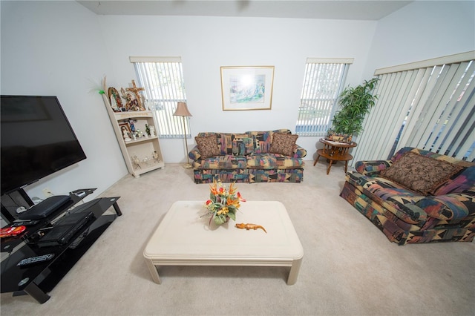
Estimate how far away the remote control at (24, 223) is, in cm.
129.5
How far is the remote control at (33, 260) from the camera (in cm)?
113.6
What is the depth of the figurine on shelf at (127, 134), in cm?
264.1
